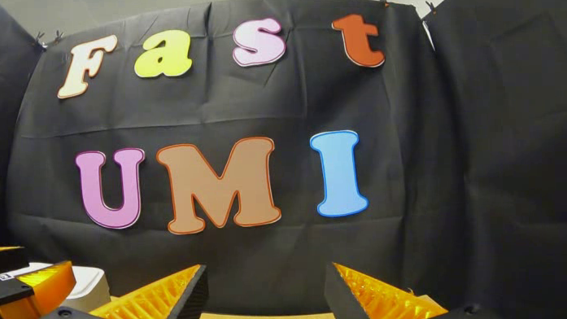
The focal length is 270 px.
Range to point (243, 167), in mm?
About 763 mm.

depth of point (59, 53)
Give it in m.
About 0.76 m.

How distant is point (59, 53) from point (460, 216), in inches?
About 68 in.

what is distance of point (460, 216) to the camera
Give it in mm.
About 750 mm.

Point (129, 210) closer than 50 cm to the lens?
No.

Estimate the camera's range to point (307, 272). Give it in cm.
About 71 cm.

